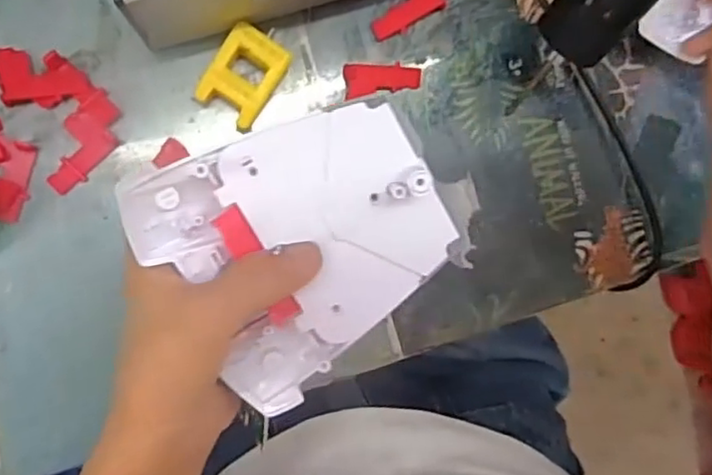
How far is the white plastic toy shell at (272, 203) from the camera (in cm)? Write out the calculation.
Opposite edges: (139, 264), (396, 113)
Actual size ~ 10.9 cm
Size in the image = sqrt((396 - 139)**2 + (264 - 113)**2) = 298 px
Focal length ~ 640 px
Distance = focal length * actual size / size in the image = 640 * 10.9 / 298 = 23.4 cm
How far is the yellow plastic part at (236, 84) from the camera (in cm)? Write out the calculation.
Opposite edges: (252, 25), (202, 104)
Actual size ~ 4.3 cm
Size in the image = sqrt((252 - 202)**2 + (104 - 25)**2) = 93 px
Distance = focal length * actual size / size in the image = 640 * 4.3 / 93 = 29.6 cm
